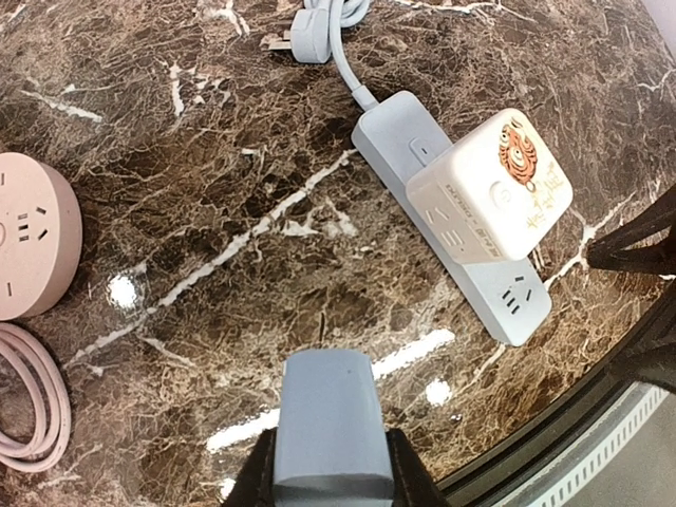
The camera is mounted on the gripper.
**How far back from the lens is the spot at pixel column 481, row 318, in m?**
0.225 m.

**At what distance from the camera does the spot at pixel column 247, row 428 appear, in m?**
0.200 m.

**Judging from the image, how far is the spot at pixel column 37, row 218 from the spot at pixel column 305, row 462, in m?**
0.191 m.

